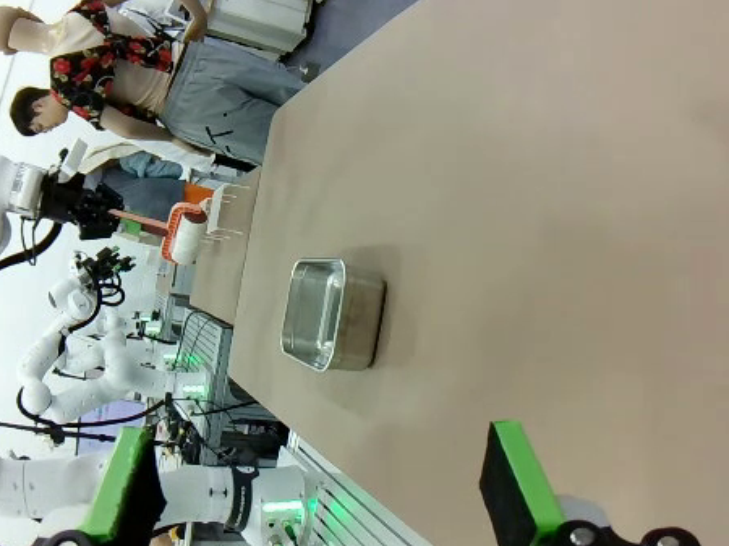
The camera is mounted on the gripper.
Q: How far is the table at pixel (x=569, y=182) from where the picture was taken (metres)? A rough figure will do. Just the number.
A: 0.4
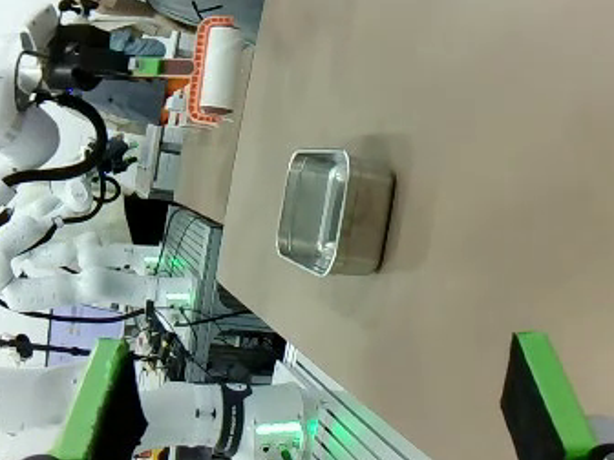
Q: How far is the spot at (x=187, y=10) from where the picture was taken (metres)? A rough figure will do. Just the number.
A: 1.7
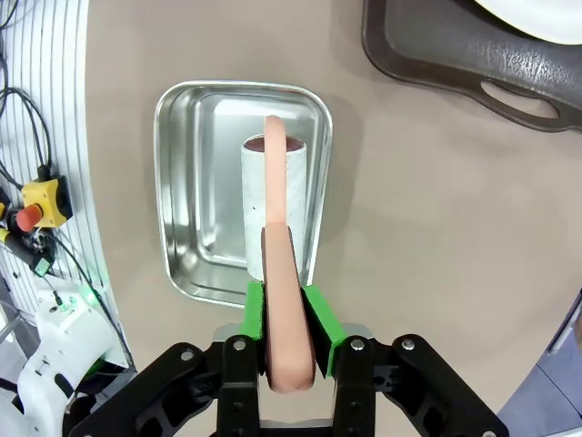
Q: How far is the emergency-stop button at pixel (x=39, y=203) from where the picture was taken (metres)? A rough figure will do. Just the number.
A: 0.4
